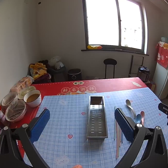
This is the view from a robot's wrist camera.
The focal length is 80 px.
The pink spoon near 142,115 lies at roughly 0.361 m from the camera.
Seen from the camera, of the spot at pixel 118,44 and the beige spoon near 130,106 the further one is the spot at pixel 118,44.
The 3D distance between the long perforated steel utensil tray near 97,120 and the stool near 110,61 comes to 1.175 m.
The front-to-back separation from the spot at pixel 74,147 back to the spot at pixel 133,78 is 0.508 m.
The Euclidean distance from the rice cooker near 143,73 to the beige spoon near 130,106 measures 1.120 m.
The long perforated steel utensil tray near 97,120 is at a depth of 0.400 m.
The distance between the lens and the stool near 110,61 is 1.332 m.
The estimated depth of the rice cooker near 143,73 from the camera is 1.163 m.
